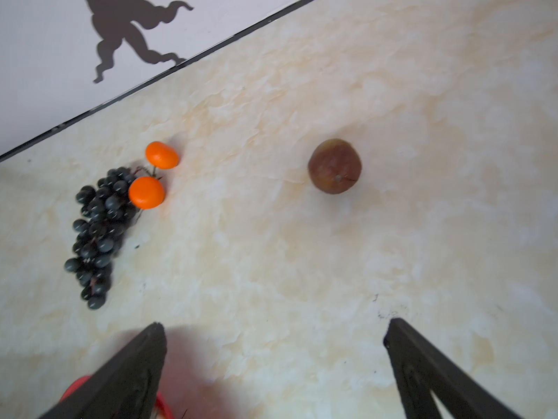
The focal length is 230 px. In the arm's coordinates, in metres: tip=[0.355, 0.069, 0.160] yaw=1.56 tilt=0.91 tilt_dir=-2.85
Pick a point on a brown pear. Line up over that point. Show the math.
Brown pear: at (334, 166)
Going straight down, the gripper lands at: (333, 318)
Gap right in the picture ≈ 0.019 m
Gap up in the picture ≈ 0.122 m
Picture right, in the arm's axes = (cos(yaw), sin(yaw)) = (cos(1.56), sin(1.56)) = (0.011, 1.000)
Picture up, in the arm's axes = (-sin(yaw), cos(yaw)) = (-1.000, 0.011)
Move = gap right × picture right + gap up × picture up = 0.019 × (0.011, 1.000) + 0.122 × (-1.000, 0.011) = (-0.122, 0.020) m
New position = tip + move = (0.355, 0.069) + (-0.122, 0.020) = (0.233, 0.089) m
Length of the move = √((-0.122)² + 0.020²) = 0.124 m
Already lined up (within 0.02 m)? 0.124 ≥ 0.02, so no
